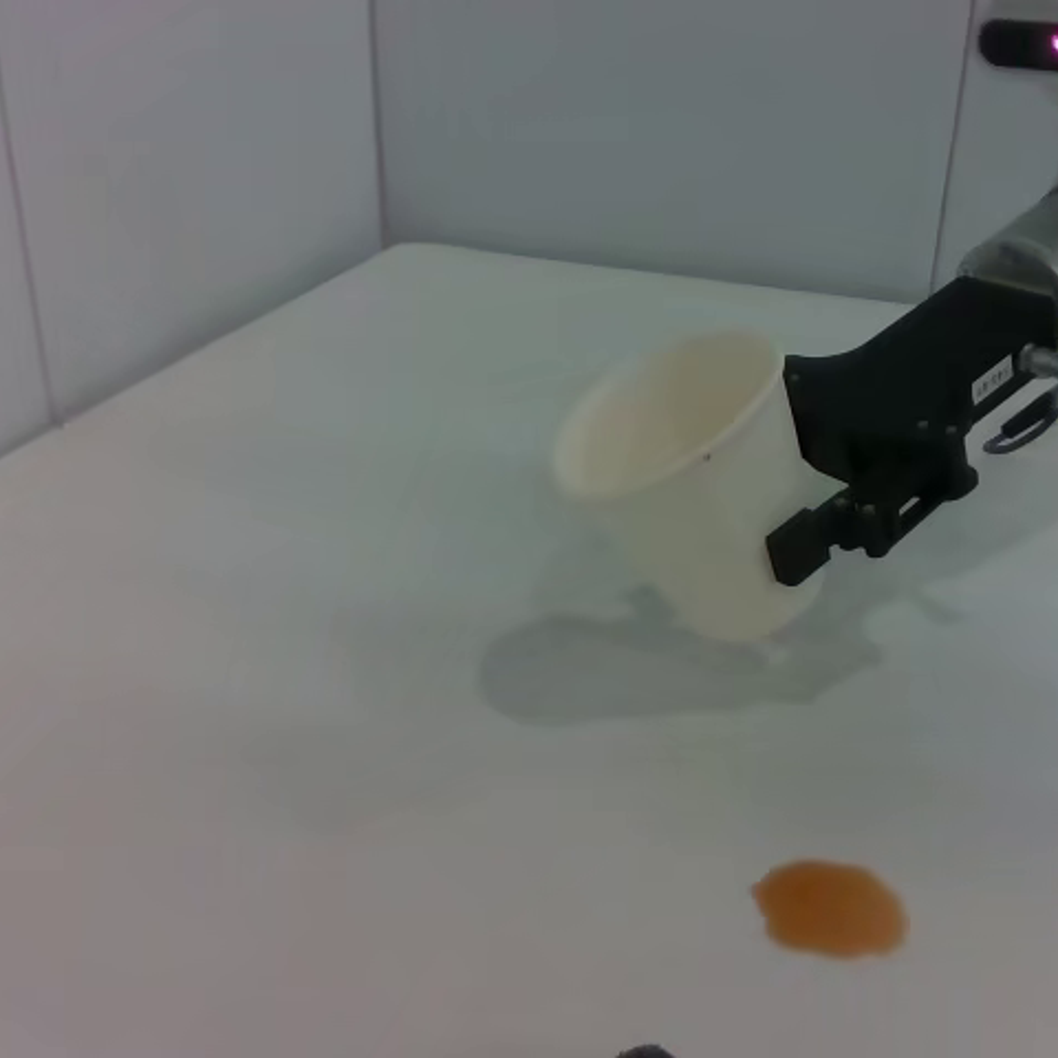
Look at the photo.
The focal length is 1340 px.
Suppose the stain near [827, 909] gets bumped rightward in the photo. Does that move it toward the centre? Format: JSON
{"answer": "no"}
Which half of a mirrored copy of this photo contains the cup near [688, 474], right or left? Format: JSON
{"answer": "left"}
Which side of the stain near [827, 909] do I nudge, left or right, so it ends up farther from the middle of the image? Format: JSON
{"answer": "left"}
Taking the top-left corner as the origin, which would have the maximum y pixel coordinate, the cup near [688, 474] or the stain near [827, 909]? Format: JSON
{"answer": "the stain"}
